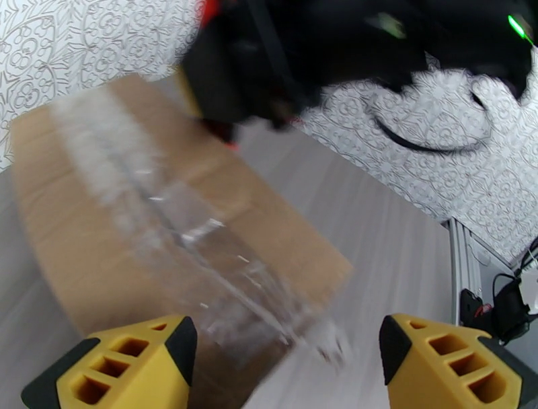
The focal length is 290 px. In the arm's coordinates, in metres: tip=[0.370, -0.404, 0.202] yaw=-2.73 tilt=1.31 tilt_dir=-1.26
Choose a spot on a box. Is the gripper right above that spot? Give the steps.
Box: at (118, 175)
Where the gripper would land: (262, 352)
Gap right in the image ≈ -0.090 m
Gap up in the image ≈ 0.075 m
Image right, in the arm's axes = (cos(yaw), sin(yaw)) = (cos(-2.73), sin(-2.73)) = (-0.916, -0.400)
Image up, in the arm's axes = (-sin(yaw), cos(yaw)) = (0.400, -0.916)
Move = gap right · image right + gap up · image up = -0.090 · (-0.916, -0.400) + 0.075 · (0.400, -0.916) = (0.112, -0.033) m
Goal = tip + move = (0.370, -0.404) + (0.112, -0.033) = (0.482, -0.437) m
Length of the move = √(0.112² + (-0.033)²) = 0.117 m
Lined up (within 0.02 m)? 0.117 ≥ 0.02, so no
